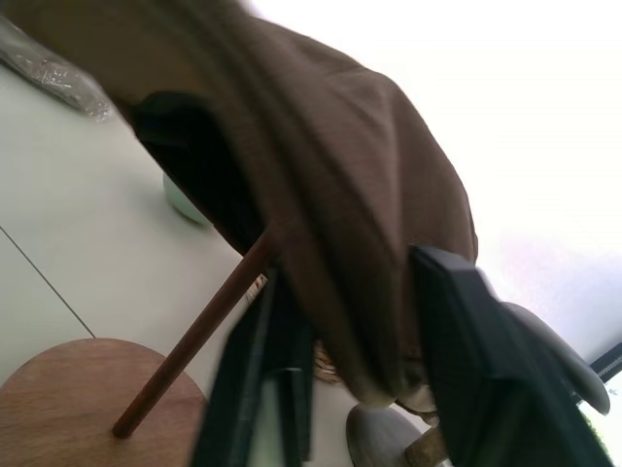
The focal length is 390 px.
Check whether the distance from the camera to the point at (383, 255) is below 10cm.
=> yes
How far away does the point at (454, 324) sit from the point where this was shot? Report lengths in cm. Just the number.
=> 6.6
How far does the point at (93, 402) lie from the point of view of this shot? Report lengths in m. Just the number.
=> 0.223
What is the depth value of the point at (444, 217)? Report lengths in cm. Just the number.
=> 13.0
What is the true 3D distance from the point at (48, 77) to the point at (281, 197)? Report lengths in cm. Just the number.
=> 58.2
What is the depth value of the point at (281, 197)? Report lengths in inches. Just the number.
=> 2.8
